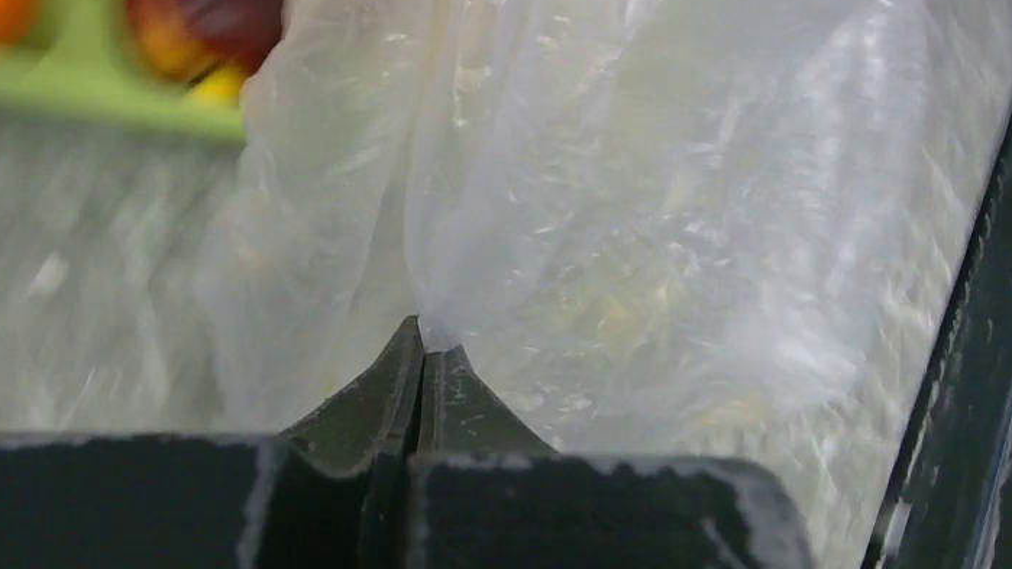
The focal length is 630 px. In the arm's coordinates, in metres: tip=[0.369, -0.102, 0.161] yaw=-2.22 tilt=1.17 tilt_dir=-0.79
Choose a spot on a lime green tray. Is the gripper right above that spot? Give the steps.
Lime green tray: pixel (31, 83)
Where the gripper would land: (347, 376)
Error right in the image ~ -0.116 m
Error up in the image ~ 0.082 m
Image right, in the arm's axes = (cos(yaw), sin(yaw)) = (cos(-2.22), sin(-2.22)) = (-0.605, -0.797)
Image up, in the arm's axes = (-sin(yaw), cos(yaw)) = (0.797, -0.605)
Move = error right * image right + error up * image up = -0.116 * (-0.605, -0.797) + 0.082 * (0.797, -0.605) = (0.136, 0.043) m
Target = tip + move = (0.369, -0.102) + (0.136, 0.043) = (0.505, -0.059) m
Length of the move = sqrt(0.136**2 + 0.043**2) = 0.143 m
Lined up (within 0.02 m)? 0.143 >= 0.02, so no
